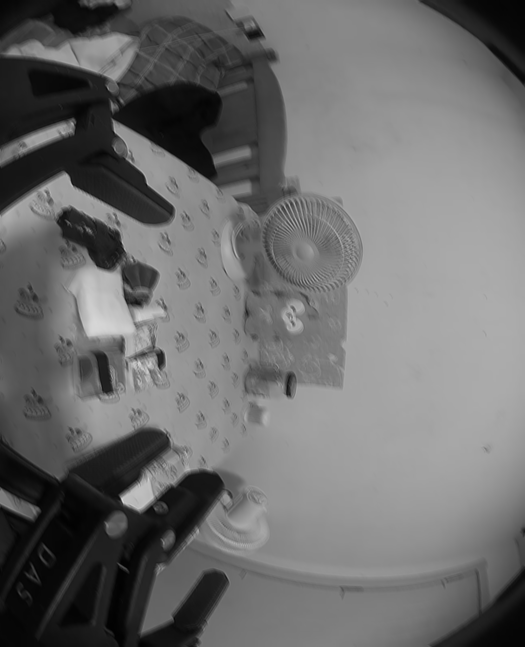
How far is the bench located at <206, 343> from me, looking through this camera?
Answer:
54.1 centimetres
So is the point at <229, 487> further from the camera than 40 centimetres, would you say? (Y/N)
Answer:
Y
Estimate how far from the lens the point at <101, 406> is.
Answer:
29.5 centimetres
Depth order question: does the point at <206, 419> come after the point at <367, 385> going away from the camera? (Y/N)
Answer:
N
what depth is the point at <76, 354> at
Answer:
25.0 centimetres
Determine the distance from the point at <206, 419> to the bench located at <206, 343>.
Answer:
17.7 centimetres
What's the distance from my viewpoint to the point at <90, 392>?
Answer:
25.7 centimetres
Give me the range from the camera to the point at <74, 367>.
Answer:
25.1 centimetres
